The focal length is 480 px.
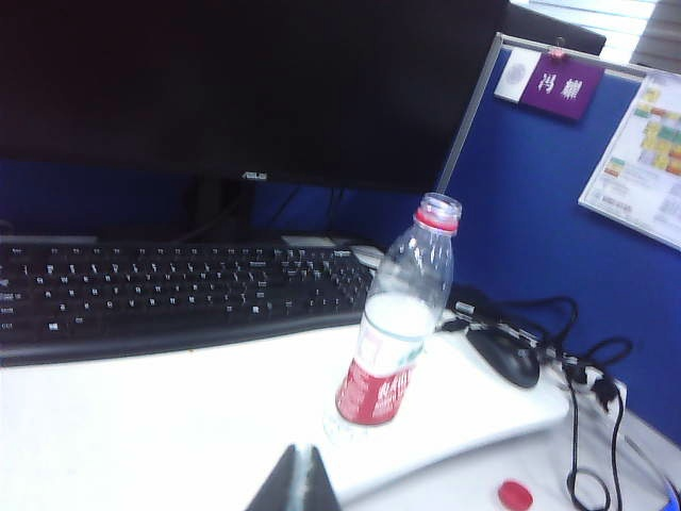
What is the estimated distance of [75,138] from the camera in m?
0.431

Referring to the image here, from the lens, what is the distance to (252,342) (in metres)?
0.509

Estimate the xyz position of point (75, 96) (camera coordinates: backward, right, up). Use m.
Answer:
(-0.415, -0.235, 0.137)

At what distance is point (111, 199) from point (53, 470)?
37.7cm

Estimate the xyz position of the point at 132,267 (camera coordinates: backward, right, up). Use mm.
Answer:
(-505, -226, -11)

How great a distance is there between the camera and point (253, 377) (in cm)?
46.1

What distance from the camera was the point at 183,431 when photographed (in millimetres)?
380

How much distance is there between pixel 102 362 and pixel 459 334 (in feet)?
1.421

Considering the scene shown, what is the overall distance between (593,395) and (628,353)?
9.0cm

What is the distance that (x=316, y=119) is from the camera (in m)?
0.562

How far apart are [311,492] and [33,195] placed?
0.605 metres

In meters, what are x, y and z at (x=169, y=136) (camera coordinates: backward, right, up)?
(-0.477, -0.177, 0.118)

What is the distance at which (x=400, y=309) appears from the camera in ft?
1.139

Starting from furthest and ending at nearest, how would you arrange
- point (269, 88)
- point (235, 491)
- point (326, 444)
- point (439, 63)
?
point (439, 63), point (269, 88), point (326, 444), point (235, 491)

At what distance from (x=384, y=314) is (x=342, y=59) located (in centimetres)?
32.5

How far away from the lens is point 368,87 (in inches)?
22.87

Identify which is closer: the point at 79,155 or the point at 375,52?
the point at 79,155

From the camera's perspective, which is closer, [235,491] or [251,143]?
[235,491]

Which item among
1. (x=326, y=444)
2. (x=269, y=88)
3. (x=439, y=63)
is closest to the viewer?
(x=326, y=444)

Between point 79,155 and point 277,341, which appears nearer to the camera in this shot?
point 79,155

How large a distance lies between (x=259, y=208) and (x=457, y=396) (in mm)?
418

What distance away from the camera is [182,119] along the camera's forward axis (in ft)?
1.562

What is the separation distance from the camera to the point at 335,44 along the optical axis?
0.526m
